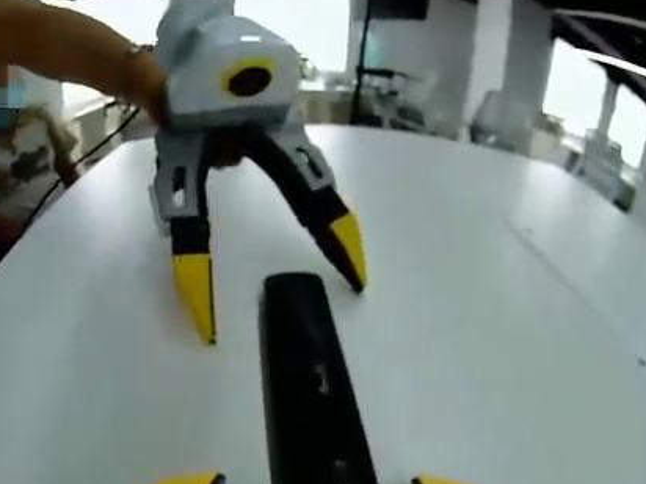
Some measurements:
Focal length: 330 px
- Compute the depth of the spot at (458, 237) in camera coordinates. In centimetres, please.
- Around 30.1 centimetres.
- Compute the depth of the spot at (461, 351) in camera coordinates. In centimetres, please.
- Around 17.6 centimetres.
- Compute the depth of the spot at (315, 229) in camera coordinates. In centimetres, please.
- Around 21.2 centimetres.
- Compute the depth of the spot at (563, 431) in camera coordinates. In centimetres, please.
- Around 12.6 centimetres.
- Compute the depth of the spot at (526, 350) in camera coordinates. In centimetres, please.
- Around 18.0 centimetres.
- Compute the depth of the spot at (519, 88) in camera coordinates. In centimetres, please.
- Around 277.8 centimetres.
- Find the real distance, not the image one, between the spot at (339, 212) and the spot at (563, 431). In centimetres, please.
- My estimate is 19.0 centimetres.
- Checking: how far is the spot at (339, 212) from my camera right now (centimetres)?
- Around 20.9 centimetres.
